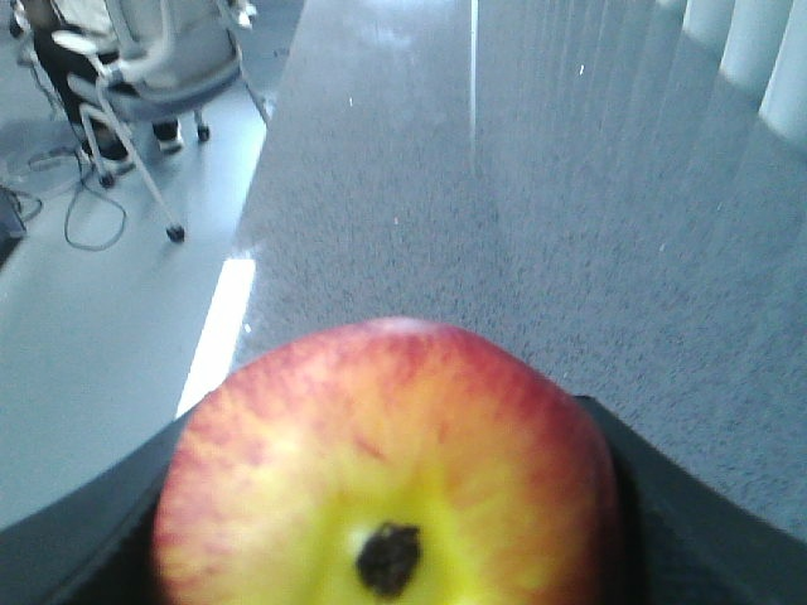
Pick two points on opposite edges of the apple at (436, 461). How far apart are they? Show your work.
Physical size: about 6.2 cm
Endpoints: (172, 461), (610, 461)
Apparent size = 610 - 172 = 438 px
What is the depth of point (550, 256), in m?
0.63
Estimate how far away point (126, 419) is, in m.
1.58
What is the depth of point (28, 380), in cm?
170.3
